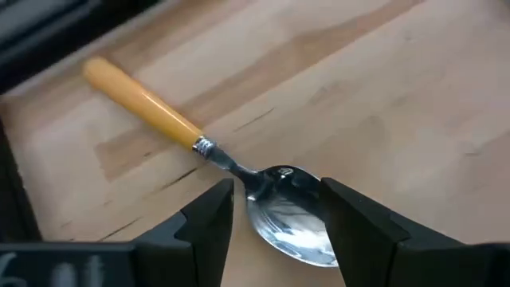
If the spoon located at <280, 186> drifted to the right in the image, would it gain clearance from the orange-yellow handle located at <105, 76>? yes
If I tell someone standing where the camera is to look right of the spoon located at <280, 186> to find the orange-yellow handle located at <105, 76>, is that correct advice? no
